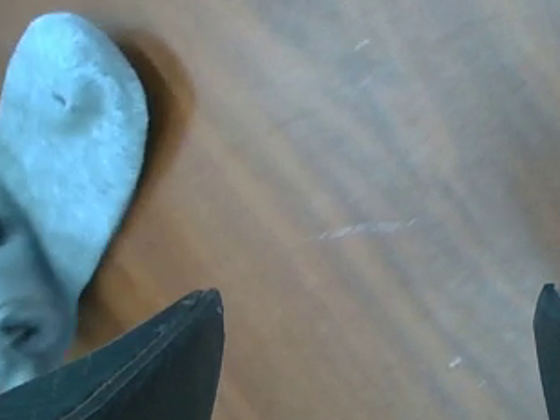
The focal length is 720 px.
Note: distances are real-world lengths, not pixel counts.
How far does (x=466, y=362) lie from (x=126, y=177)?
0.518 feet

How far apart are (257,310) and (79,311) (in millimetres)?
98

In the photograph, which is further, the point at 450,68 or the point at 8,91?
the point at 8,91

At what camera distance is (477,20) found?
0.234m

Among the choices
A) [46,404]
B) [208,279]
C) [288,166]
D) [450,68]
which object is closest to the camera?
[46,404]

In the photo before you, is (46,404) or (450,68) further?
(450,68)

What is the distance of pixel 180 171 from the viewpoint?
1.006 feet

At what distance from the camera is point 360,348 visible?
0.883 feet

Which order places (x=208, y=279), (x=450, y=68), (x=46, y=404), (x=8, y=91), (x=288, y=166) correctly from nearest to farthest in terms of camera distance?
(x=46, y=404)
(x=450, y=68)
(x=288, y=166)
(x=208, y=279)
(x=8, y=91)

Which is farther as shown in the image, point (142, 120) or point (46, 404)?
point (142, 120)

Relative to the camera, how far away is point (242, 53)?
285 millimetres

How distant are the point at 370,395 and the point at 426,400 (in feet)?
0.075

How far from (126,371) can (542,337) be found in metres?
0.081

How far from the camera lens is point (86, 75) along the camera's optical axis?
0.979 feet

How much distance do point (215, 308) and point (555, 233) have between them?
13.2cm

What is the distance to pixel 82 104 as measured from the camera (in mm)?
306

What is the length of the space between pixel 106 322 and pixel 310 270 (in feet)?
0.365

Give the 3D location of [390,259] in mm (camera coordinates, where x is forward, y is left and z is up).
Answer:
(259, -40, -18)

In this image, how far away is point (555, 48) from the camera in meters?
0.221

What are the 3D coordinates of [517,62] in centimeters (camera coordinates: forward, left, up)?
(22.8, -7.8, 4.9)

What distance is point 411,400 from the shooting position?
0.853 ft

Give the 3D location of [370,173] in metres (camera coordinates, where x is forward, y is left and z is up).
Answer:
(0.260, -0.033, 0.013)

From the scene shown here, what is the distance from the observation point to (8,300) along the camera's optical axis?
1.022 ft
